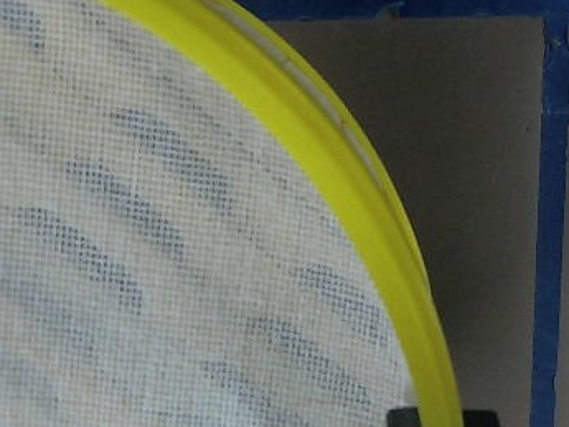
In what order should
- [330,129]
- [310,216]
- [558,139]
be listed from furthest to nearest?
[558,139] → [310,216] → [330,129]

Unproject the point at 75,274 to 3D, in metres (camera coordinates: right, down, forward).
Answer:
(-0.043, 0.013, 0.167)

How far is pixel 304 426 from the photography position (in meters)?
0.17

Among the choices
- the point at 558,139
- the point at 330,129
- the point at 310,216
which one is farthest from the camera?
the point at 558,139

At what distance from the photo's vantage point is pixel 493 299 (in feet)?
0.95

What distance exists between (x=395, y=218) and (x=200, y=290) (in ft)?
0.16

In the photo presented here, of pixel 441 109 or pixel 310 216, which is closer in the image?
pixel 310 216

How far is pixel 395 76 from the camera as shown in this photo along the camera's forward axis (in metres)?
0.27

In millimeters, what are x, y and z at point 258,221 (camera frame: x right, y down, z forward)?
(-5, 2, 158)

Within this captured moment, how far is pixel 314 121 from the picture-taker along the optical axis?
0.13 meters

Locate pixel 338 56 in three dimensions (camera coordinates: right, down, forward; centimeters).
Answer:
(1.9, -5.6, 27.0)

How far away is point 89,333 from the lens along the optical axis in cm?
17.0

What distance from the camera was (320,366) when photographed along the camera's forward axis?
0.16m

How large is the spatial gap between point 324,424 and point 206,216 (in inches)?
1.97

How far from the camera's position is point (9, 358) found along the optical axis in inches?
6.86

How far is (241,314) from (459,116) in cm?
14.0

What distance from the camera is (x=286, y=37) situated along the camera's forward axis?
271 mm

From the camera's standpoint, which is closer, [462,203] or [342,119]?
[342,119]

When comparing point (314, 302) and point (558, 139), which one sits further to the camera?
point (558, 139)

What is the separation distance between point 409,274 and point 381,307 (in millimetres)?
21

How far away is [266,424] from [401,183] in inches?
5.29

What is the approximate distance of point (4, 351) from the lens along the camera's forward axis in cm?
17.4

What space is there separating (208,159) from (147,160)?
0.041 ft
